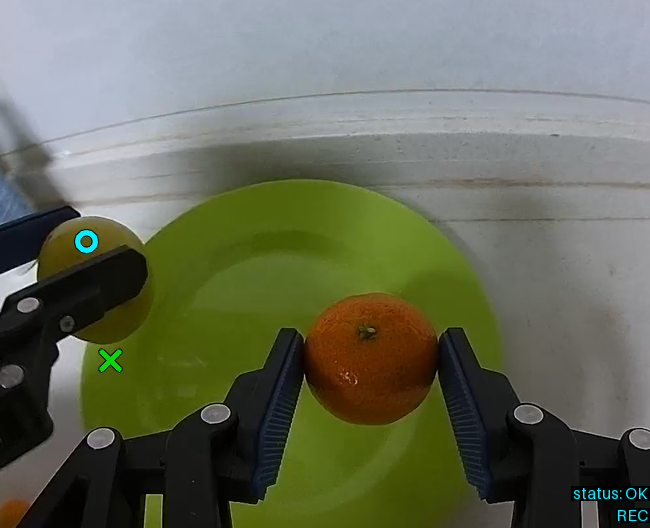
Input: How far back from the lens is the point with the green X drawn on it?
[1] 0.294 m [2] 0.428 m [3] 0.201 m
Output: 3
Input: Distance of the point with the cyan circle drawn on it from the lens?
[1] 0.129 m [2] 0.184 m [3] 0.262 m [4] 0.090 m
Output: 1
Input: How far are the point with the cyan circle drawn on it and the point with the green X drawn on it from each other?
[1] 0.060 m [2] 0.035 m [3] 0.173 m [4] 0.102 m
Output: 4
